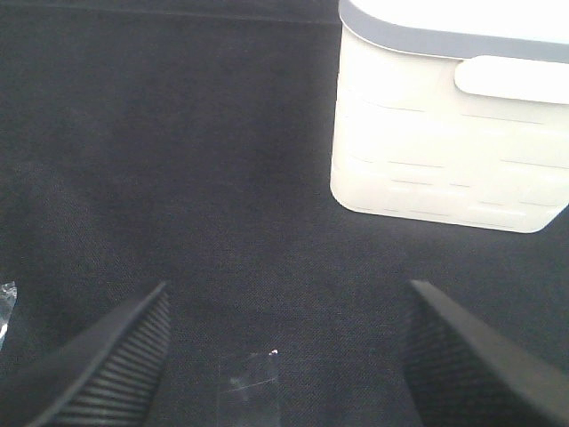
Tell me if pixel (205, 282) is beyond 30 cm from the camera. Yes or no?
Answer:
yes
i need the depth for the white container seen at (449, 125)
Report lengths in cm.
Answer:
32.6 cm
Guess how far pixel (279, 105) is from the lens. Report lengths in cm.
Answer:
53.6 cm
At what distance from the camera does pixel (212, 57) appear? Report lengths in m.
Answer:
0.589 m
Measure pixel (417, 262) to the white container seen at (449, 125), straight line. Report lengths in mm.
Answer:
138 mm
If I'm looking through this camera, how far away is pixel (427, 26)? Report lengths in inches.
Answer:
10.6 in
